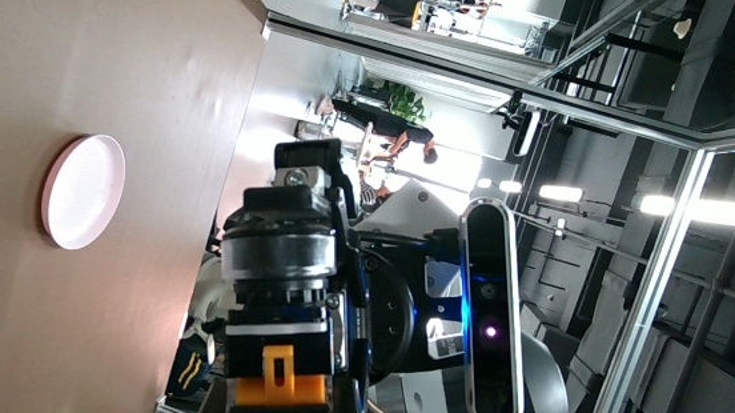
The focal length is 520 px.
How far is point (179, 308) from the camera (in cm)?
142.6
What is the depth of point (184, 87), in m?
1.063
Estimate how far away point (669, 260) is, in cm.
127.2
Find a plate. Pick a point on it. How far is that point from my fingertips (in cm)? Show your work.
Where the fingertips would meet: at (284, 408), depth: about 16.4 cm
Plate: at (83, 188), depth: about 80.2 cm
Forward = object depth - fingertip depth = 80.2 - 16.4 = 63.8 cm
Right of the fingertips: about -35.5 cm
Down from the fingertips: about -10.1 cm
Distance = sqrt(forward^2 + right^2 + down^2) = sqrt(63.8^2 + (-35.5)^2 + (-10.1)^2) = 73.7 cm
